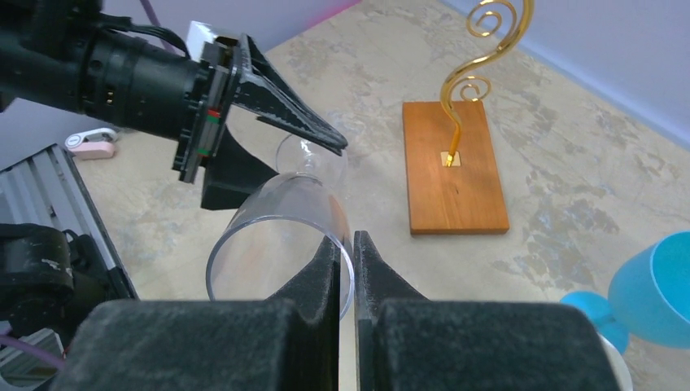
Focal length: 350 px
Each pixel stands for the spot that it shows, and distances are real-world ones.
How far off is pixel (610, 207) from pixel (67, 230)?
=> 72.5 centimetres
Okay, pixel (249, 87) versus pixel (650, 129): which one's closer to the camera?
=> pixel (249, 87)
Can you tell how far pixel (71, 282) is from the camera?
=> 33.9 centimetres
what's the real distance pixel (650, 129) to pixel (254, 171)
=> 57.6 centimetres
I want to know how far pixel (610, 207) is from the camera.
=> 45.6 centimetres
What's the distance from my viewpoint to pixel (67, 230)?
=> 47.4 centimetres
Find the distance between pixel (657, 68) and the camera.
=> 49.4 centimetres
Estimate the distance between the camera and pixel (254, 171).
=> 25.9 centimetres
